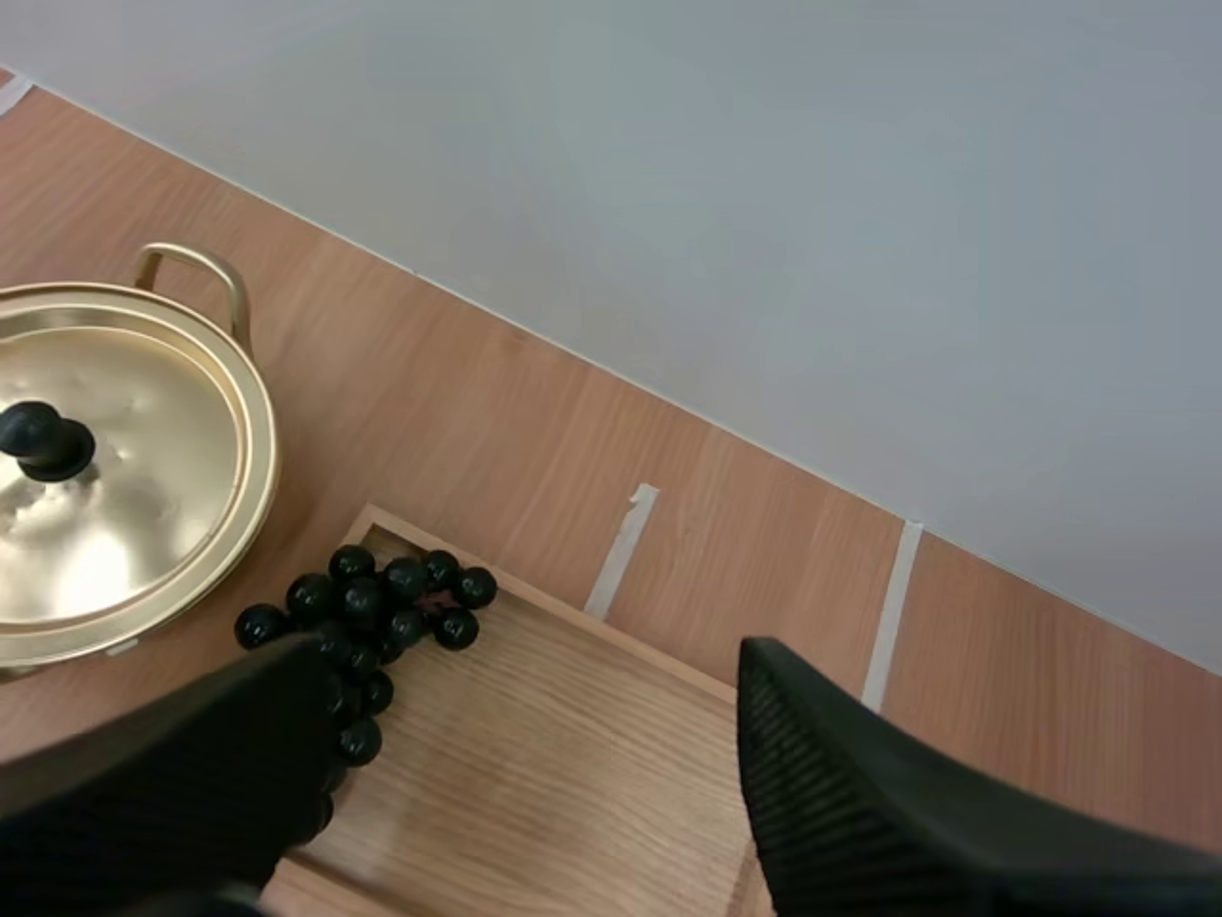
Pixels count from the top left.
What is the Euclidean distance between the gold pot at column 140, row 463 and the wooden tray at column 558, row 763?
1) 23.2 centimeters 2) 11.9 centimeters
1) 23.2 centimeters
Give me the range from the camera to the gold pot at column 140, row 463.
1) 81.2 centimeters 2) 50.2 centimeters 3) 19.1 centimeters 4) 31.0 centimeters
4) 31.0 centimeters
